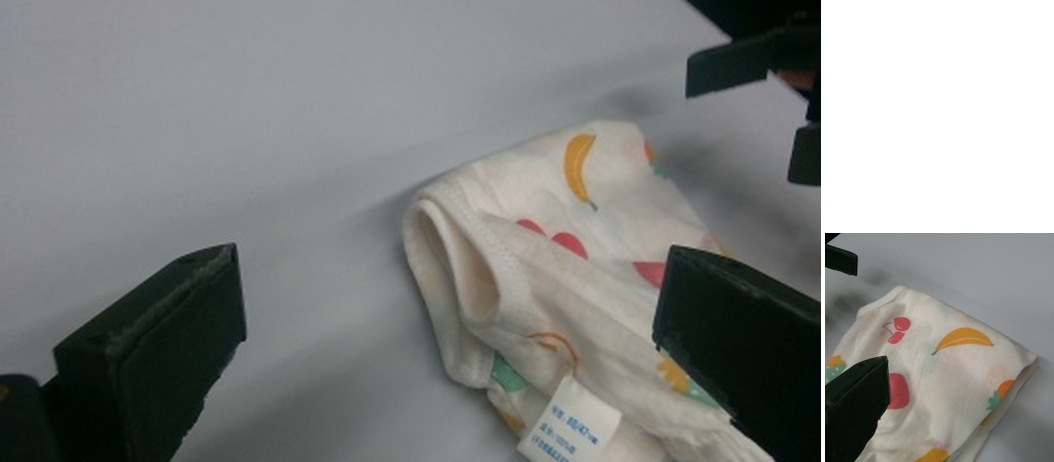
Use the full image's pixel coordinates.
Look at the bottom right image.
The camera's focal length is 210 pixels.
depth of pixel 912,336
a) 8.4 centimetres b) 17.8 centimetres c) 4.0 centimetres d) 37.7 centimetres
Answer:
b
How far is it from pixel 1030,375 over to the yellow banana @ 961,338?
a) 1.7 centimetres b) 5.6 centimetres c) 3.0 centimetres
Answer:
b
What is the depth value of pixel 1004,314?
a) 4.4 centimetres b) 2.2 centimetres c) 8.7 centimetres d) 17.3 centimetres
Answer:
d
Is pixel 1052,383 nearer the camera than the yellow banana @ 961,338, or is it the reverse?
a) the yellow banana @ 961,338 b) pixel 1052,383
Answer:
b
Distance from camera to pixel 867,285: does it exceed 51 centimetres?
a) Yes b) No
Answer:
b
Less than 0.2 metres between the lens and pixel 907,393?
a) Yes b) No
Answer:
a
